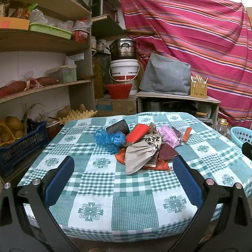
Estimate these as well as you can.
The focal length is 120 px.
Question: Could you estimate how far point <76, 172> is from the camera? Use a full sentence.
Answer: Point <76, 172> is at a depth of 26.9 centimeters.

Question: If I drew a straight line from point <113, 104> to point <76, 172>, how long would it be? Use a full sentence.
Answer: As the crow flies, point <113, 104> to point <76, 172> is 73.0 centimeters.

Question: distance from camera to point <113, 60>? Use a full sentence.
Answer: Seen from the camera, point <113, 60> lies at a depth of 106.0 centimeters.

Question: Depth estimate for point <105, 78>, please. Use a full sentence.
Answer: Point <105, 78> has a depth from the camera of 120.5 centimeters.

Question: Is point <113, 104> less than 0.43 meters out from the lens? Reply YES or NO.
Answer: NO.

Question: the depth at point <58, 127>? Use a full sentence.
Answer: The distance between the lens and point <58, 127> is 61.7 centimeters.

